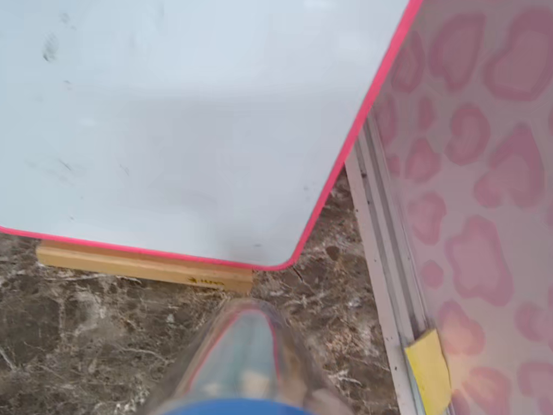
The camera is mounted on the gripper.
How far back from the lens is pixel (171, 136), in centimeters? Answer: Estimated at 24.2 centimeters.
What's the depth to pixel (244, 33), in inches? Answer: It's 8.0 inches away.
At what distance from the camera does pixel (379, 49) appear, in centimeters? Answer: Looks like 21.7 centimeters.
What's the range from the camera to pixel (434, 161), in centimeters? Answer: Around 47.2 centimeters.
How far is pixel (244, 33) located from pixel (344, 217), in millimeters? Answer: About 278 millimeters, straight-line.
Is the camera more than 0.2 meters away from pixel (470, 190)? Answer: yep
